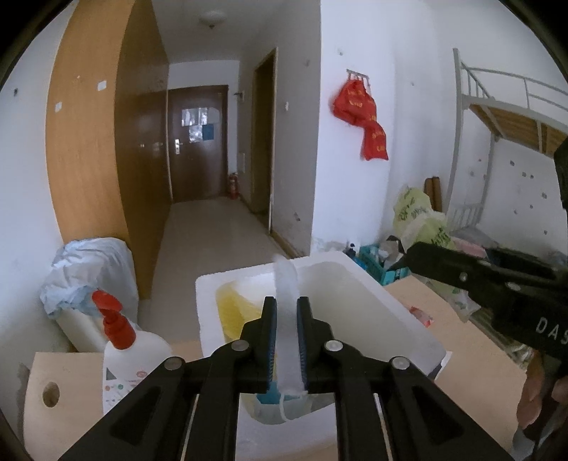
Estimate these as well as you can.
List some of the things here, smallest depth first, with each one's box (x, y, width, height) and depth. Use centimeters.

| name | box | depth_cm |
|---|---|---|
| green plastic bag | [393, 188, 62, 62] | 11.1 |
| yellow sponge | [216, 284, 46, 57] | 19.1 |
| white foam box | [196, 251, 250, 209] | 21.6 |
| red bag | [333, 79, 55, 81] | 110.6 |
| teal plastic basket | [359, 245, 52, 41] | 155.7 |
| brown door | [251, 51, 24, 178] | 220.7 |
| brown door | [168, 86, 60, 116] | 291.2 |
| red fire extinguisher | [229, 173, 10, 27] | 354.4 |

